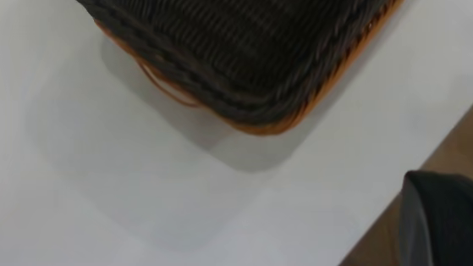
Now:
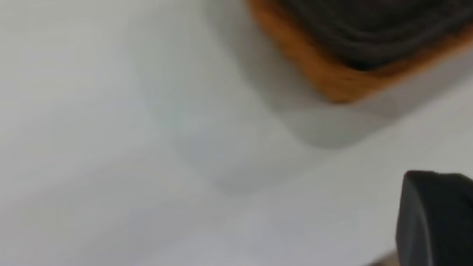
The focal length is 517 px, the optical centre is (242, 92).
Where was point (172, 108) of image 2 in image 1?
[103, 193]
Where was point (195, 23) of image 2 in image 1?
[92, 88]
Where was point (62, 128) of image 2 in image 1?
[2, 261]
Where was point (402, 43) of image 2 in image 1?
[296, 98]
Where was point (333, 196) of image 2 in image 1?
[287, 223]
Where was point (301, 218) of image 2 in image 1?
[264, 258]
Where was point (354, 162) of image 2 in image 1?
[297, 179]
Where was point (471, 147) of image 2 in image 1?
[400, 119]
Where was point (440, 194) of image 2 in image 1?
on the gripper
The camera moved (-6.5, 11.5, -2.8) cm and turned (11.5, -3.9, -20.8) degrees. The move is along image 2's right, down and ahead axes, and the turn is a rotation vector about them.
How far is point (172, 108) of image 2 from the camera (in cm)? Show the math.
In image 1: (103, 193)
Lens distortion: small
Without the rotation = (103, 193) rotated by (-11.5, 3.9, 20.8) degrees = (87, 248)
Disparity in y = 248 - 108 = 140 px
Pixels from centre = 248 - 92 = 156 px
Depth = (focal length * move down - pixels from centre * move ahead) / disparity = (517 * 11.5 - 156 * (-2.8)) / 140 = (5945.5 - (-436.8)) / 140 = 6382.3 / 140 = 45.6 cm
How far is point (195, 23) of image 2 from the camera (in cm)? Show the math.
In image 1: (92, 88)
Lens distortion: small
Without the rotation = (92, 88) rotated by (-11.5, 3.9, 20.8) degrees = (120, 143)
Disparity in y = 143 - 23 = 120 px
Pixels from centre = 143 - 92 = 51 px
Depth = (focal length * move down - pixels from centre * move ahead) / disparity = (517 * 11.5 - 51 * (-2.8)) / 120 = (5945.5 - (-142.8)) / 120 = 6088.3 / 120 = 50.7 cm
